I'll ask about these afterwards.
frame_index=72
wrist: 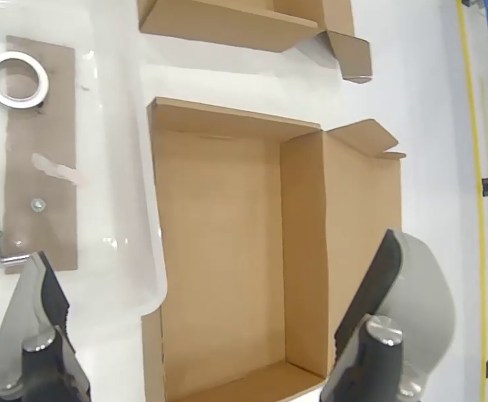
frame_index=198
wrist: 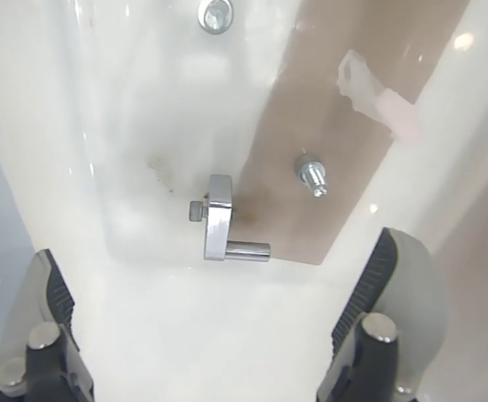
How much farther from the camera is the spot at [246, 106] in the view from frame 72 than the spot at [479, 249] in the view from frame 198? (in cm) 25.7cm
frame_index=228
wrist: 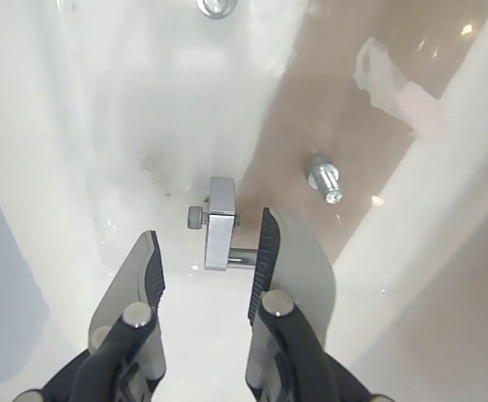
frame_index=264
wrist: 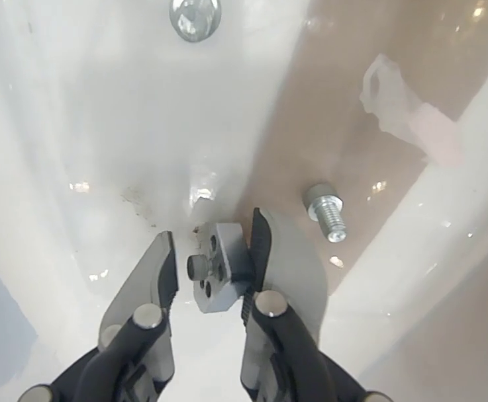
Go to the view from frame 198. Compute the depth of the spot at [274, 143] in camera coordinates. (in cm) approx. 15.1cm
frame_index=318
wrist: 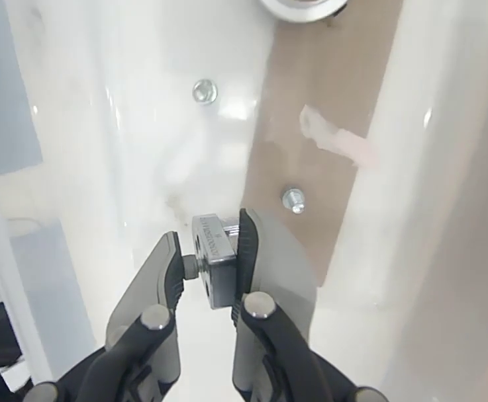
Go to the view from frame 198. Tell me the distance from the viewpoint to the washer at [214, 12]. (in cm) approx. 12.0cm
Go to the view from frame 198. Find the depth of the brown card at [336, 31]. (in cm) approx. 12.9cm
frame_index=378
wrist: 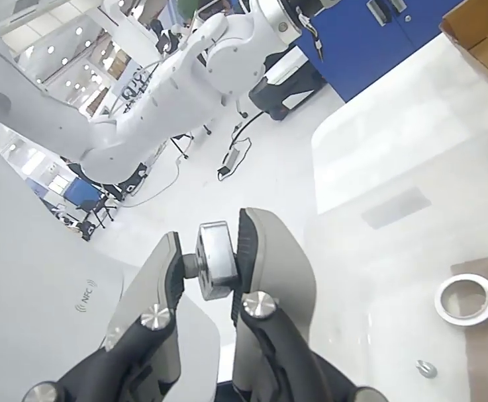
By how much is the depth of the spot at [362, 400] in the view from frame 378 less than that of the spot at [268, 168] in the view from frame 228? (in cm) 7.4cm
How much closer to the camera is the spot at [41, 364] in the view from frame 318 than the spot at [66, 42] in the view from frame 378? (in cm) 503.7cm
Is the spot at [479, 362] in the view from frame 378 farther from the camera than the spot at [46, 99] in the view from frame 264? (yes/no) yes
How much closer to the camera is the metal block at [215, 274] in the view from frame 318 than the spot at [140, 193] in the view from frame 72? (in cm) 12.4cm
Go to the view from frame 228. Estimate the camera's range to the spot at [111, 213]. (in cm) approx. 14.6cm
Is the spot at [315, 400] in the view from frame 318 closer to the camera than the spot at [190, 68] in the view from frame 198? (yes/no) yes
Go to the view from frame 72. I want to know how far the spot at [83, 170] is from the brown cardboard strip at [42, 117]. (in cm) approx. 6.0cm
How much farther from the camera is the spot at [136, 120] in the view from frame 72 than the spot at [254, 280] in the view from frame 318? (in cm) 13.9cm
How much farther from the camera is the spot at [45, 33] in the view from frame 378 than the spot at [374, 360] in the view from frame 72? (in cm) 480.6cm
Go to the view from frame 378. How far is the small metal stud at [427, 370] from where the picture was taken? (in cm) approx. 27.6cm
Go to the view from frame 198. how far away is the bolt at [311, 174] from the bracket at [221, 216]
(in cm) approx. 4.4cm
